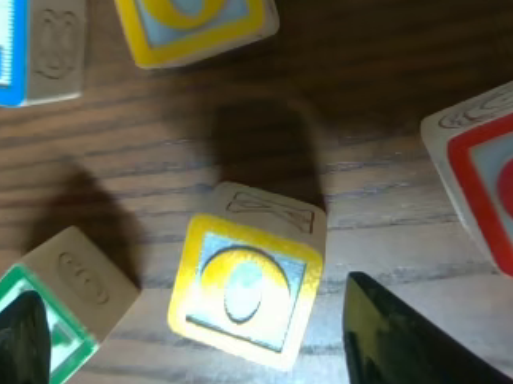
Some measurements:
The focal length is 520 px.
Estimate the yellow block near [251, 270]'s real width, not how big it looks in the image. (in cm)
3.0
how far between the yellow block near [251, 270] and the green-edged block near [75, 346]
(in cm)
5.0
